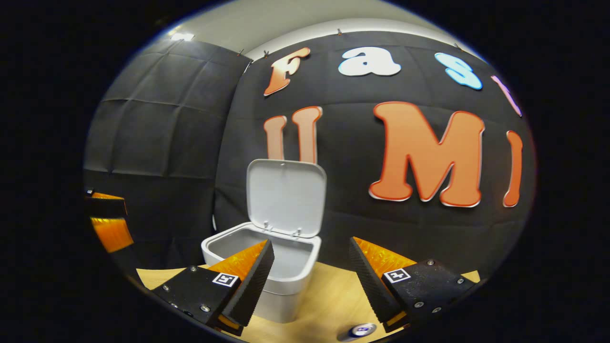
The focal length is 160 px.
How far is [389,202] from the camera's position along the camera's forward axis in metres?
0.375

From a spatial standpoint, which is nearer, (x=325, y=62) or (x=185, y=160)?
(x=325, y=62)

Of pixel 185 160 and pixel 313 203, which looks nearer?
pixel 313 203

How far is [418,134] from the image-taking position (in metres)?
0.313

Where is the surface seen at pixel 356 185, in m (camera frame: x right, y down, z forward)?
(0.147, 0.032, 0.424)

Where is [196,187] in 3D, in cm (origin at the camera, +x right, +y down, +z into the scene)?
(-54.1, 6.5, 61.2)

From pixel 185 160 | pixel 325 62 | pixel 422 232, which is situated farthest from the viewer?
pixel 185 160

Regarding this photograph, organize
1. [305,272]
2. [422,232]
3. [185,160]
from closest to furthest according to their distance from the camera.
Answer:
[305,272] < [422,232] < [185,160]

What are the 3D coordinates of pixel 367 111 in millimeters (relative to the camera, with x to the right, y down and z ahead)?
(185, -219, 393)

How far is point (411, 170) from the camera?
335 millimetres

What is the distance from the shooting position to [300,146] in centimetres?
49.6

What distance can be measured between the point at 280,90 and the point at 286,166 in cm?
46.5

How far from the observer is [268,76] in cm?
59.7

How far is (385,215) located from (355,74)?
54.4cm

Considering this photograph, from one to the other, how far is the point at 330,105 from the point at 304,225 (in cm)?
42.7

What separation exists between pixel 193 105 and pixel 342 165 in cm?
87.5

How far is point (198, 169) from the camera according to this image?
2.018ft

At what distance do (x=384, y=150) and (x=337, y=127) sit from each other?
0.165 metres

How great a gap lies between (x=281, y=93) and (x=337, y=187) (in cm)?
49.7

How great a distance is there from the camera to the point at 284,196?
34.6 centimetres

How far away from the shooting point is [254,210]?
0.362m

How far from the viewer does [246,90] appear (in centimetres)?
68.3
